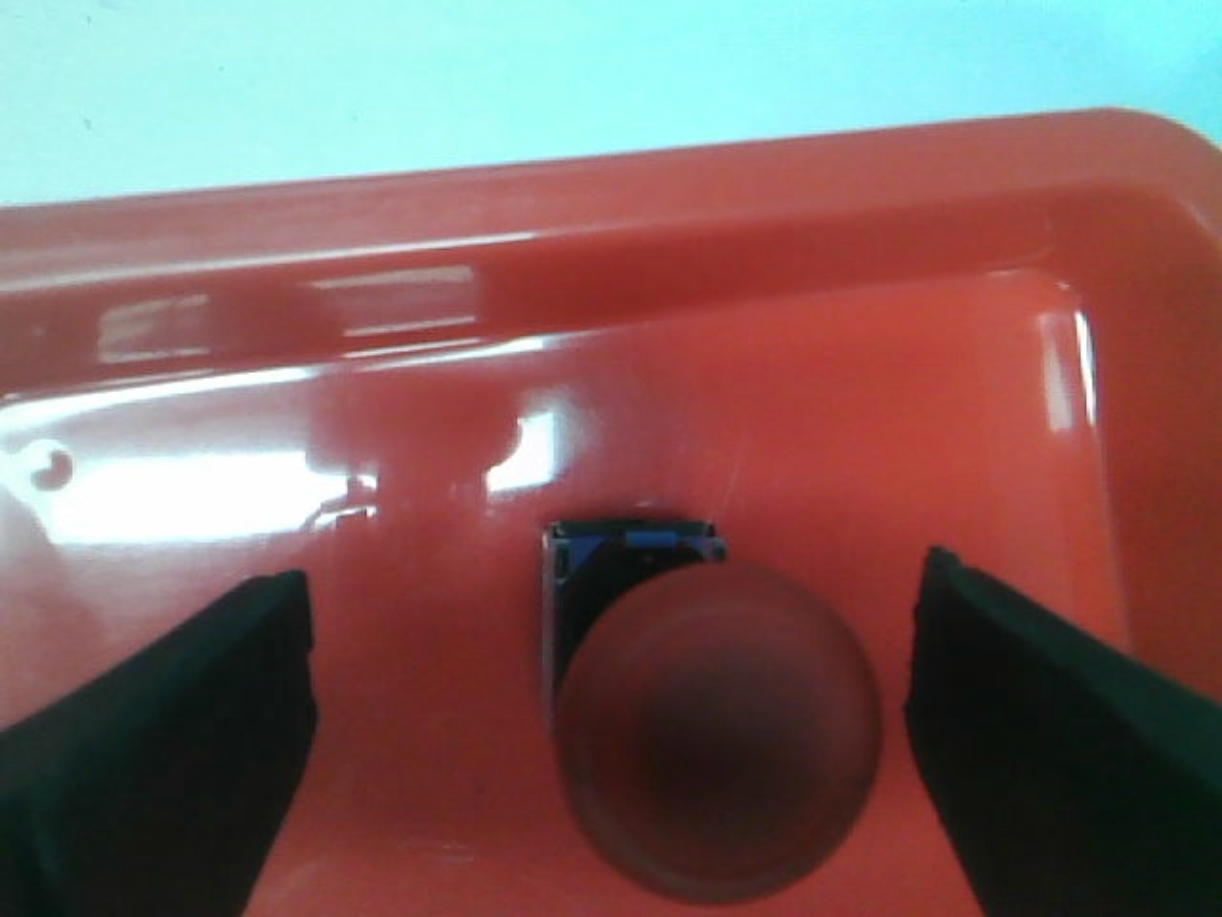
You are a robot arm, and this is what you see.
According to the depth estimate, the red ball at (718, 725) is 108 mm from the camera.
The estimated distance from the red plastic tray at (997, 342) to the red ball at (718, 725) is 129 mm.
